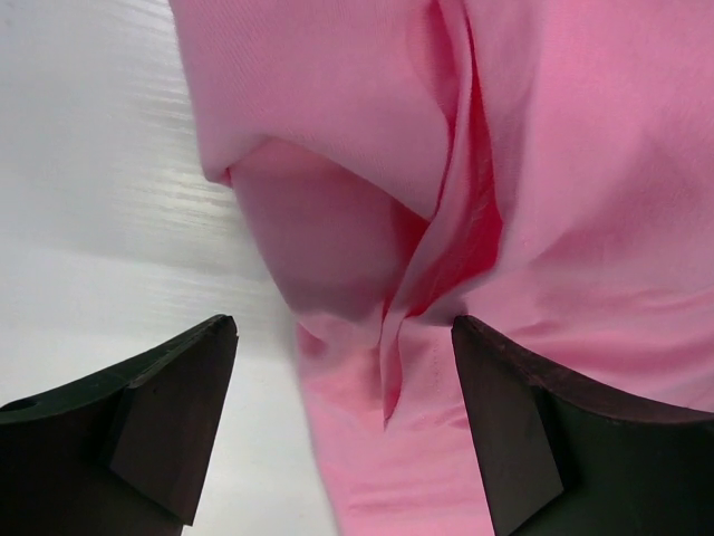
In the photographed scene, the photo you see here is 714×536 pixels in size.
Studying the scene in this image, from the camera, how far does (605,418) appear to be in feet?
0.20

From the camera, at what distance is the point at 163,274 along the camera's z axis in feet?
0.51

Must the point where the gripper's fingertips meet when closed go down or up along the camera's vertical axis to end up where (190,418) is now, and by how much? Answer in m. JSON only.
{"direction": "down", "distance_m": 0.021}

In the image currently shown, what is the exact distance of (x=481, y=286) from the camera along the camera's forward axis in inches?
5.20

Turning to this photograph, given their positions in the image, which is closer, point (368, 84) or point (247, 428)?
point (368, 84)

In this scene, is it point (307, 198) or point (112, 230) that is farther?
point (112, 230)

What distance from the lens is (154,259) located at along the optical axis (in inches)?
5.95

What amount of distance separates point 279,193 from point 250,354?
0.08 meters

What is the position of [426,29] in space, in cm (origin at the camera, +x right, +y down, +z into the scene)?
(1.5, -5.6, 9.9)

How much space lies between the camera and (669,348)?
0.517 feet

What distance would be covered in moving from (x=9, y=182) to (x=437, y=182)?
13.1 centimetres

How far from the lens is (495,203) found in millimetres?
117

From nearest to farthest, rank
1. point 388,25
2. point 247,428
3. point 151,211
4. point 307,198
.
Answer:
point 388,25, point 307,198, point 151,211, point 247,428

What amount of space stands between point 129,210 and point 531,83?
12.4 cm

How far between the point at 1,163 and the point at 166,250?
5.3cm

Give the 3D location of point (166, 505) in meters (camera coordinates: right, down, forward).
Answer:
(-0.044, 0.053, 0.099)

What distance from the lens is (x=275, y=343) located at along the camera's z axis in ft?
0.57

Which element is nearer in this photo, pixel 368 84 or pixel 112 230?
pixel 368 84

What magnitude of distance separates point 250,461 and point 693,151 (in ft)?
0.71

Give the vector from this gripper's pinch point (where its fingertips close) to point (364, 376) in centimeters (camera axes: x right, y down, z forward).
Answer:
(0.7, 2.3, 1.6)

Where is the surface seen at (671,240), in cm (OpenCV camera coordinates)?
(9.0, -1.0, 12.5)

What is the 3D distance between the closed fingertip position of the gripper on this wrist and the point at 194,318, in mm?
60

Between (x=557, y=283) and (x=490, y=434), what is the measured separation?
2.08 inches

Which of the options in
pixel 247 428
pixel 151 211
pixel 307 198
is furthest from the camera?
pixel 247 428

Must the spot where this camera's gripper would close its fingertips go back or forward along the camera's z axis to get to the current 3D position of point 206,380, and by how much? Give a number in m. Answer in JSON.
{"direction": "back", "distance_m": 0.026}

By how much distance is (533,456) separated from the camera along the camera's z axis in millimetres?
85

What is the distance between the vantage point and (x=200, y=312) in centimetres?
16.5
